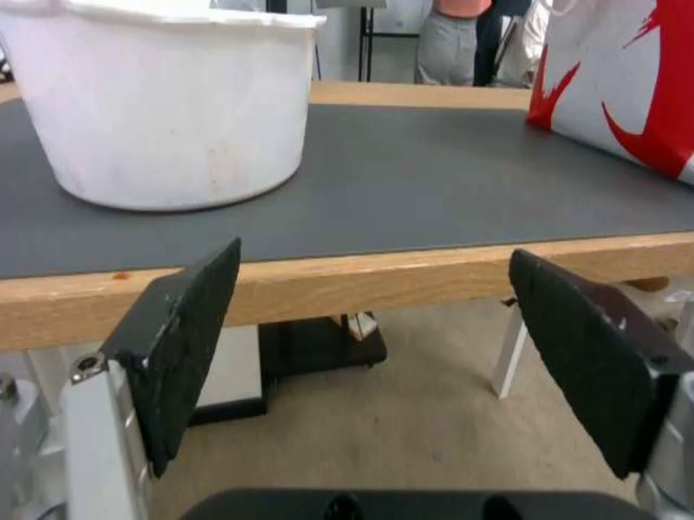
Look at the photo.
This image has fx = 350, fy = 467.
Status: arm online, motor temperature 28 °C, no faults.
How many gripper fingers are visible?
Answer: Two
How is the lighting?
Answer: The scene is brightly and fairly evenly lit.
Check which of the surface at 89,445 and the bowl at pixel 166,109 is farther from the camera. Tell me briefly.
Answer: I think the bowl at pixel 166,109.
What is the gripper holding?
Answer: Nothing
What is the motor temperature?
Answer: The motor temperature is 28 °C.
